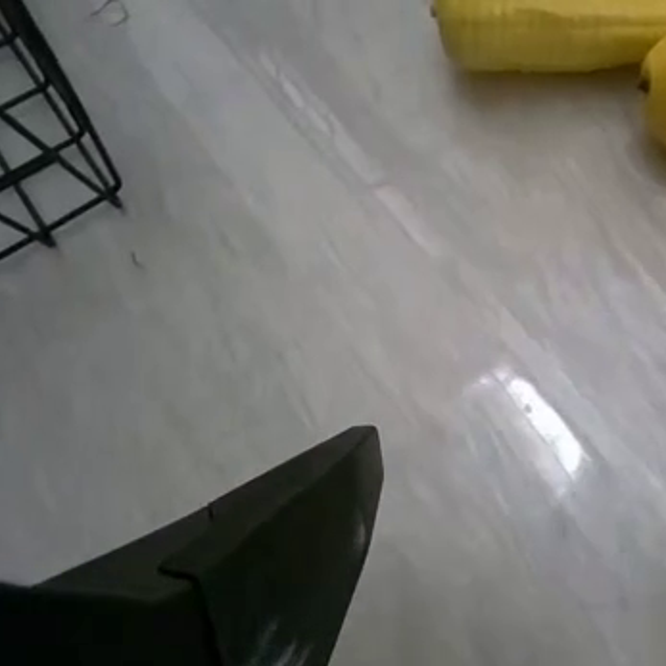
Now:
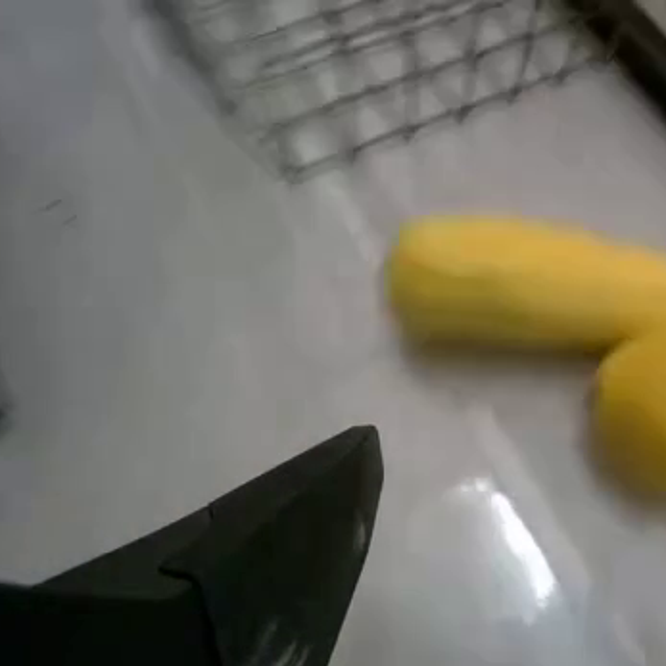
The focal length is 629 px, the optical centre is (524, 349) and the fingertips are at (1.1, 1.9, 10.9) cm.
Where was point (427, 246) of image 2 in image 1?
out of view
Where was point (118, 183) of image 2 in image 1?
out of view
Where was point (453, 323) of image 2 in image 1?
[500, 56]
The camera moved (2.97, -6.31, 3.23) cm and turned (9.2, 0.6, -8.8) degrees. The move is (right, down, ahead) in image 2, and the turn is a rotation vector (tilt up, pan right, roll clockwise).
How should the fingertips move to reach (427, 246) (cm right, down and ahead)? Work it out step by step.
In image 1: out of view, so can't triangulate
Depth: about 20.5 cm
Right of the camera = (x - centre x) * depth / focal length = (427 - 524) * 20.5 / 629 = -3.2 cm
Down from the camera = (y - centre y) * depth / focal length = (246 - 349) * 20.5 / 629 = -3.4 cm
From the fingertips = (right, down, depth) - fingertips = (-3.2, -3.4, 20.5) - (1.1, 1.9, 10.9) = (-4.3, -5.3, 9.6) cm
Between the fingers? no
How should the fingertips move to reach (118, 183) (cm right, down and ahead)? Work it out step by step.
In image 1: out of view, so can't triangulate
Depth: about 25.4 cm
Right of the camera: about -16.7 cm
Down from the camera: about -6.8 cm
From the fingertips = (right, down, depth) - fingertips = (-16.7, -6.8, 25.4) - (1.1, 1.9, 10.9) = (-17.8, -8.7, 14.5) cm
Between the fingers? no
